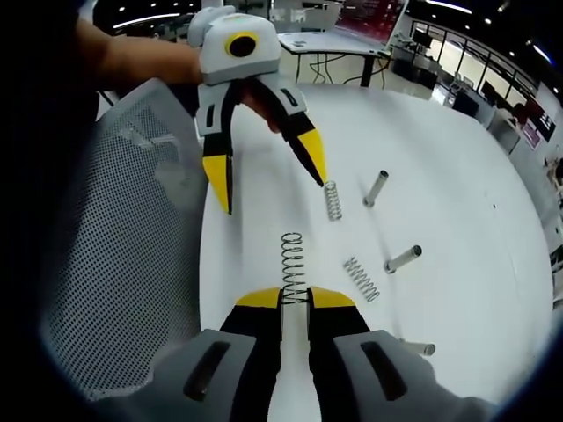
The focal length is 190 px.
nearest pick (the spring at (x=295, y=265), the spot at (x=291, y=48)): the spring at (x=295, y=265)
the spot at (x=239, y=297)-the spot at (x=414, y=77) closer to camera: the spot at (x=239, y=297)
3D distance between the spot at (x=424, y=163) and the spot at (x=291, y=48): 0.36 metres
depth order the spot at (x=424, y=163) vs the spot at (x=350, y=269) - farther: the spot at (x=424, y=163)
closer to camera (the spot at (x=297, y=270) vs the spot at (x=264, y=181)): the spot at (x=297, y=270)
